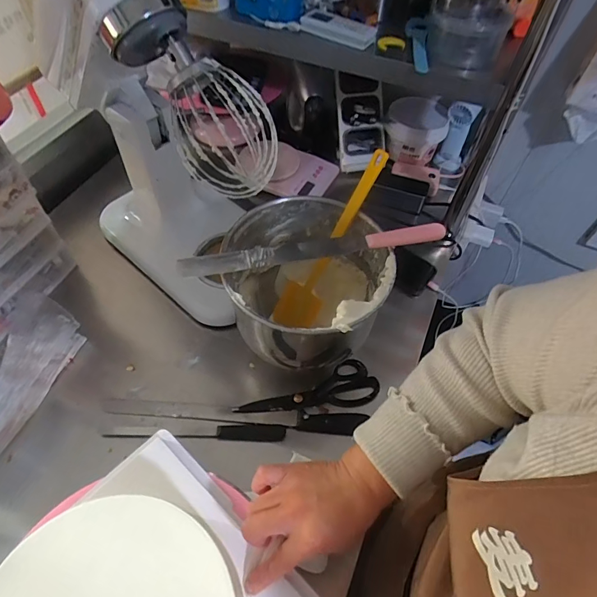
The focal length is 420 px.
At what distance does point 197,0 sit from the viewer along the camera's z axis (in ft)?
2.422

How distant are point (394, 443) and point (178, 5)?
0.558m

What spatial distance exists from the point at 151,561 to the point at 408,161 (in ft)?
2.758

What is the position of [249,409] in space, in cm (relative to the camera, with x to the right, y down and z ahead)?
(-7.4, 16.8, 63.1)

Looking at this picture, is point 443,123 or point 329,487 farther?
point 443,123

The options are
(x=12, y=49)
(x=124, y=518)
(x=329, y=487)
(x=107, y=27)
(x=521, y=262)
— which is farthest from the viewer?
(x=521, y=262)

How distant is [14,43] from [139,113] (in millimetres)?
331

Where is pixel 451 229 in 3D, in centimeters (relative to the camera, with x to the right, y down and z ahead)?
(31.2, -14.0, 84.8)

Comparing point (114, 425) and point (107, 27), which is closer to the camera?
point (107, 27)

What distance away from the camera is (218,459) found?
0.612 m

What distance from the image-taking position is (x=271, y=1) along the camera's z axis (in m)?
0.713

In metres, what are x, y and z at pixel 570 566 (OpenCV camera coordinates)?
(0.151, 0.149, 0.231)

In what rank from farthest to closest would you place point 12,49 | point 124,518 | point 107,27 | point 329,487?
point 12,49 → point 107,27 → point 329,487 → point 124,518

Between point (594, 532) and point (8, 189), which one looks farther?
point (8, 189)

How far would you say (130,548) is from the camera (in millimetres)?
341

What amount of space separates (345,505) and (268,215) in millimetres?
399

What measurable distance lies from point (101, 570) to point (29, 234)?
0.552 meters

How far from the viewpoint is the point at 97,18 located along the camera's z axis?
48.5 cm

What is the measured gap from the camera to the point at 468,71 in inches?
24.42

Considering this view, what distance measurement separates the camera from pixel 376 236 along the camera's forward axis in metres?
0.544

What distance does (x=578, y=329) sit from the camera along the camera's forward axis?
0.922ft

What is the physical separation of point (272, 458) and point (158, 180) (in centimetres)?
48.1

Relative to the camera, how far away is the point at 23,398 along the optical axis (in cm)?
61.0
